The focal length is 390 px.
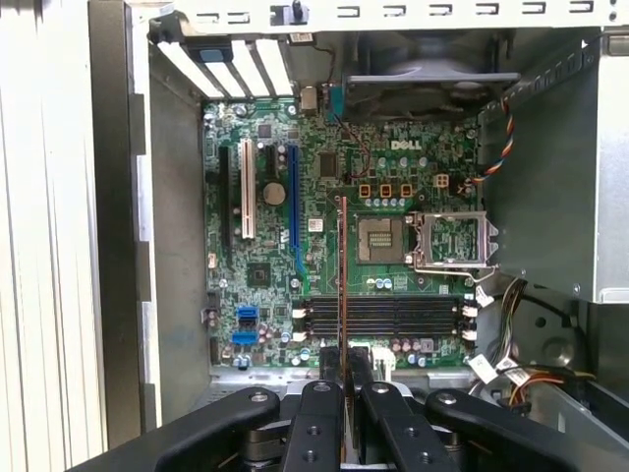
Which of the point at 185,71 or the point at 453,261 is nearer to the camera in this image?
the point at 185,71

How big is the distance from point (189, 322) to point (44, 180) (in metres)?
0.207

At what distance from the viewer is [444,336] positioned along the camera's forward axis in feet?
1.151

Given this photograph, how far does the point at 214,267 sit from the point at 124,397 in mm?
159

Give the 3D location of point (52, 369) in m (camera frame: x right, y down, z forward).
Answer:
(-0.261, 0.128, 0.382)

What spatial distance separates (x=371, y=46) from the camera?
20.6 centimetres

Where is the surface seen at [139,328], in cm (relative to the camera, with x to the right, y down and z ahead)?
(-9.3, 4.7, 20.5)

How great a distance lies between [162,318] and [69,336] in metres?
0.177

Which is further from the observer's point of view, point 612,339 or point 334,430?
point 612,339

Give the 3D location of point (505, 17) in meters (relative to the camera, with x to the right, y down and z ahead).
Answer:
(0.091, -0.106, 0.183)

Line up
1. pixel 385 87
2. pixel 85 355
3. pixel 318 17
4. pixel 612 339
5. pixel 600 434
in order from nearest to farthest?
pixel 318 17
pixel 385 87
pixel 600 434
pixel 612 339
pixel 85 355

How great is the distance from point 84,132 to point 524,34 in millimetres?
367

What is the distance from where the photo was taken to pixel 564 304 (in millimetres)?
357

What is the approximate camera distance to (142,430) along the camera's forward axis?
210 millimetres

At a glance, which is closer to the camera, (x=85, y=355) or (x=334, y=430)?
(x=334, y=430)

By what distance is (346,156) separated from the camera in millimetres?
345

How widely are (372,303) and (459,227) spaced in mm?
102

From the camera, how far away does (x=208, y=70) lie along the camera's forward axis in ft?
0.911

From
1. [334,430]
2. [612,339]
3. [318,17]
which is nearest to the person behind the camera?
[334,430]

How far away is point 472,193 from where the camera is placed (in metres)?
0.343

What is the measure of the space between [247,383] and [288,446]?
0.308 m

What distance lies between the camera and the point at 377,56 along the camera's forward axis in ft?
0.682

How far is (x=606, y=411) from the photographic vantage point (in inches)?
10.78
